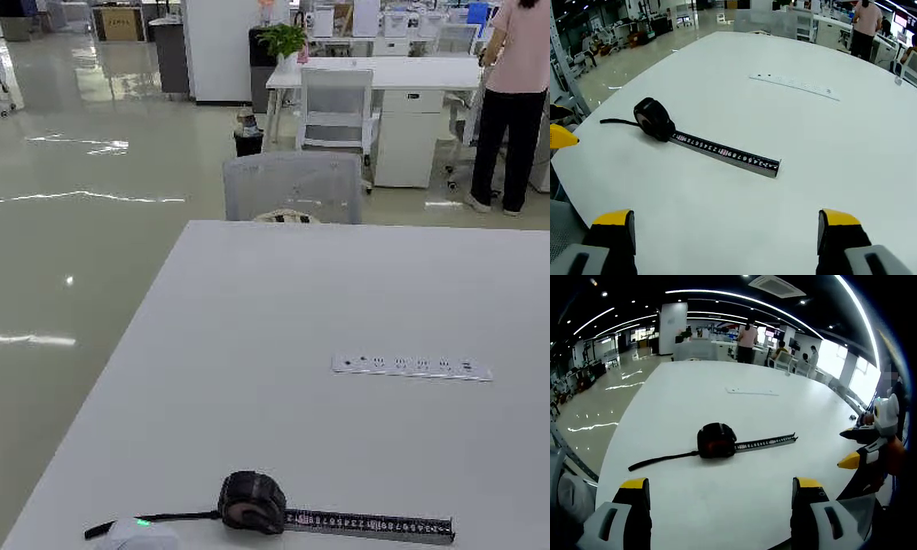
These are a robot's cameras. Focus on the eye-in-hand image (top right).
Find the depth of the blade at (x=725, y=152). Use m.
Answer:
0.318 m
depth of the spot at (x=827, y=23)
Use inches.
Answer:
95.1 in
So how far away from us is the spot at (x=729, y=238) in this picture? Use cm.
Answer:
22.3 cm
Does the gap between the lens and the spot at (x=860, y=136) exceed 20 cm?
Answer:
Yes
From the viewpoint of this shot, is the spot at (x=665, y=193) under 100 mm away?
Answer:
No
